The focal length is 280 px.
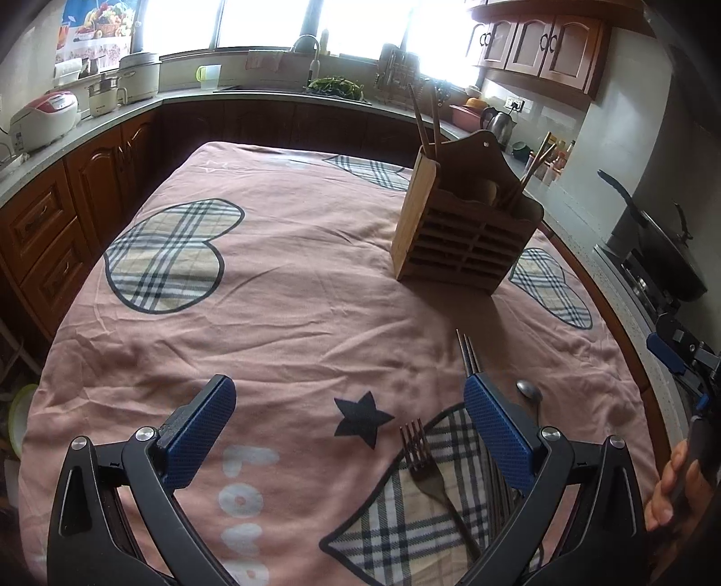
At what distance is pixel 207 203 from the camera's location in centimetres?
34.2

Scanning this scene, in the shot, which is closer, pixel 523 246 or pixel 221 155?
pixel 523 246

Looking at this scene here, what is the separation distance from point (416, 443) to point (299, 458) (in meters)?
0.09

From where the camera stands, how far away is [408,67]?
1.22 m

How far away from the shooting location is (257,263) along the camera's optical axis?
279 millimetres

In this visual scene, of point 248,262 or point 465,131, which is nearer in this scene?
point 248,262

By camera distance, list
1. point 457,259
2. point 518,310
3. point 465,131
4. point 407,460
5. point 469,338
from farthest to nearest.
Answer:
point 465,131 > point 518,310 > point 457,259 > point 469,338 > point 407,460

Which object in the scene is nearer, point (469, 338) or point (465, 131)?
point (469, 338)

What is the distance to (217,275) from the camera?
0.26 meters

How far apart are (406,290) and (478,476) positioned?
0.20m

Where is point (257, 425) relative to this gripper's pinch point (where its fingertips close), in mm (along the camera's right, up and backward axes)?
(-62, -55, -39)

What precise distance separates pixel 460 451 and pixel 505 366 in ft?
0.38

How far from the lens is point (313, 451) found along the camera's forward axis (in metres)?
0.17

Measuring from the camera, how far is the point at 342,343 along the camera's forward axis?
235 mm

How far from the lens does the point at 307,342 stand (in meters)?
0.23

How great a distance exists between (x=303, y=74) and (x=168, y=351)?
1.82 m

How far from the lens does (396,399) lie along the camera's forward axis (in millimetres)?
208

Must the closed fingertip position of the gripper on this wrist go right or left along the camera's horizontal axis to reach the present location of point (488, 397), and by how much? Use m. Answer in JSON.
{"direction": "right", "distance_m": 0.053}

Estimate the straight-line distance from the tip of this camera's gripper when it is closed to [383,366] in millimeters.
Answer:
105

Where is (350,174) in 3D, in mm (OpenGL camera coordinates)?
(8, 238, -509)

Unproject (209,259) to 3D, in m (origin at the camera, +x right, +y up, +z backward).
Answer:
(-0.145, 0.039, -0.268)

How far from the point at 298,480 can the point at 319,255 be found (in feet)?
0.76

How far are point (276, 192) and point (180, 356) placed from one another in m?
0.29

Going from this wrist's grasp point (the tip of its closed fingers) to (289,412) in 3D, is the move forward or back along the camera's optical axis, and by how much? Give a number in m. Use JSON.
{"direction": "forward", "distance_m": 0.051}

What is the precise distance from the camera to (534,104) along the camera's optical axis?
105.1 cm

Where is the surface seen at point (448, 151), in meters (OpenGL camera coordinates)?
(0.111, 0.158, -0.262)

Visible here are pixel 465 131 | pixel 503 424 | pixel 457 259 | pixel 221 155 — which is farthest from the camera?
pixel 465 131
